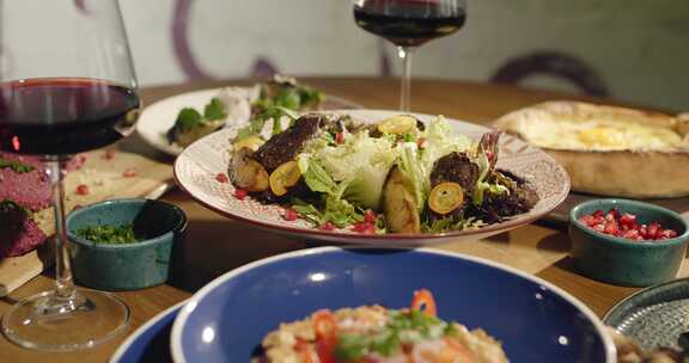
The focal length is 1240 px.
[request] What's the distance from my viewpoint to the ceramic dish with pattern seen at (272, 217)? A rough figure will do. Tell me briefly.
[reply] Maybe 83 cm.
[request] closest to cam between the grilled meat piece seen at (290, 141) and the melted cheese on bread? Tell me briefly.
[reply] Going with the grilled meat piece.
[request] How wide does the grilled eggplant slice seen at (400, 204) measure? A rough figure will do. Tell me briefly.
[reply] 2 cm wide.
[request] How far is the ceramic dish with pattern seen at (272, 217) located from the green herb garnish seen at (392, 336)? A rough figure will do. Tell me briefly.
[reply] Straight line: 22 cm.
